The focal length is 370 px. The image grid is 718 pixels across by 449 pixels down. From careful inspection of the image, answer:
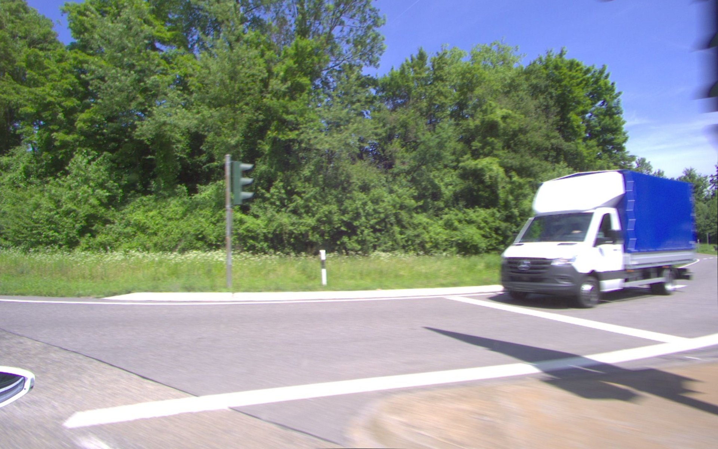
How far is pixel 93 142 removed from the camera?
21.3 metres

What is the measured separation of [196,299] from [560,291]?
8385mm

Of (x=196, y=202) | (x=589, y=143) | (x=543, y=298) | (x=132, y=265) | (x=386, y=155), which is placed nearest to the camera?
(x=543, y=298)

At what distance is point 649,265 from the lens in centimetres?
925

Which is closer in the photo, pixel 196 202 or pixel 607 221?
pixel 607 221

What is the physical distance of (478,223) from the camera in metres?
23.5

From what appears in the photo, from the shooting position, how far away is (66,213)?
18.8m

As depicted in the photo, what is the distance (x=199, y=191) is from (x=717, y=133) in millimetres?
29522

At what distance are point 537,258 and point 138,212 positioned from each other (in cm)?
1971

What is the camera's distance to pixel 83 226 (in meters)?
18.4

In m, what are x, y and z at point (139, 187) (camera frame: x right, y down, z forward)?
(-13.56, -2.59, 22.60)

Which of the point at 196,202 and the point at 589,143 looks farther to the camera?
the point at 589,143

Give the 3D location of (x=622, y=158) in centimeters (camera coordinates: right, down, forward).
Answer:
(2831, -752, 3945)

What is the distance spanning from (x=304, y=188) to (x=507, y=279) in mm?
16278

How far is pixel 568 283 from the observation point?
7.78 m

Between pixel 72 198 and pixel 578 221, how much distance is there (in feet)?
73.0

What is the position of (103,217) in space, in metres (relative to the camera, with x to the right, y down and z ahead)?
(-13.39, -0.68, 19.20)

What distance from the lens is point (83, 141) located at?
21.9 m

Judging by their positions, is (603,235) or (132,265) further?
(132,265)

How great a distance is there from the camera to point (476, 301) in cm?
936

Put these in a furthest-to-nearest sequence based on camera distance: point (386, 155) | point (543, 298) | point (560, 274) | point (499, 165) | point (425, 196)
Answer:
point (386, 155) > point (425, 196) > point (499, 165) > point (543, 298) > point (560, 274)

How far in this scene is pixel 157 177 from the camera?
25359 mm

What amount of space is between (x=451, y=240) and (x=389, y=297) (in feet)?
46.8
